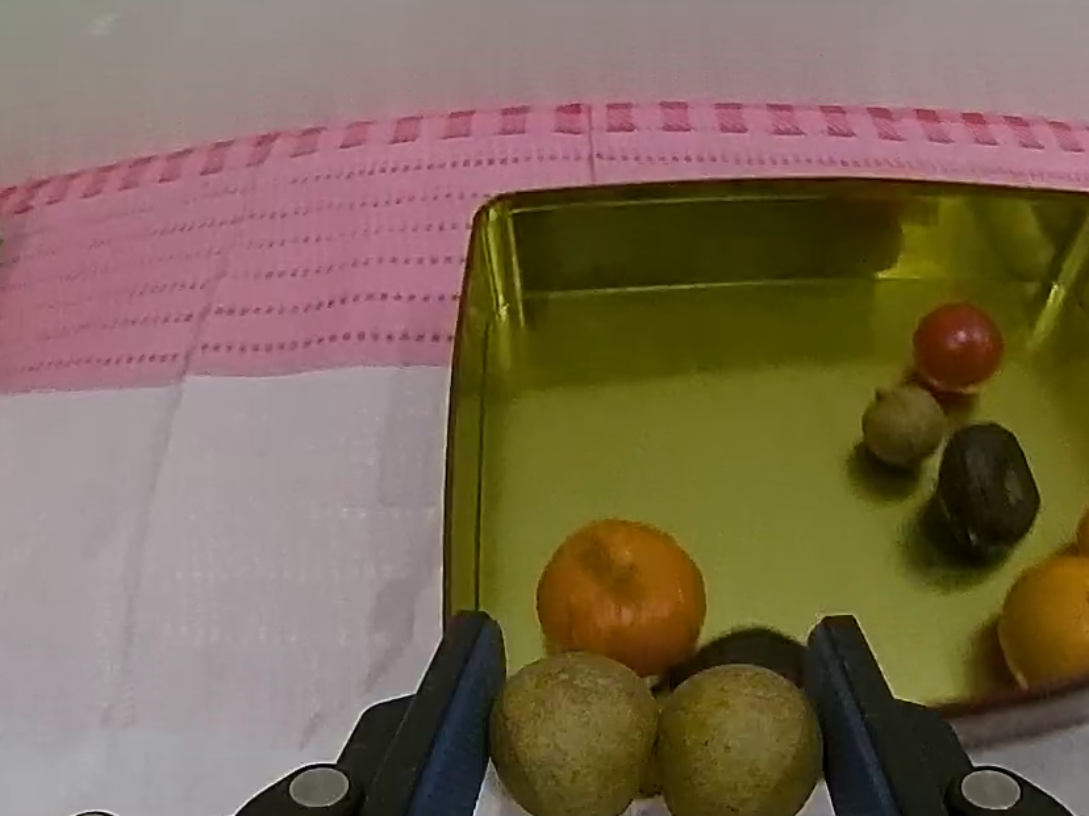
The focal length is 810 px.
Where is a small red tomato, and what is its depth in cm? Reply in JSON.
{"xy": [958, 347], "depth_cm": 25.0}
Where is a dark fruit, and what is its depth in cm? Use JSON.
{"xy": [987, 502], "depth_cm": 21.2}
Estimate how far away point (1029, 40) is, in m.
0.340
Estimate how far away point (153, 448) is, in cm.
24.6
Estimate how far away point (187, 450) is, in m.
0.246
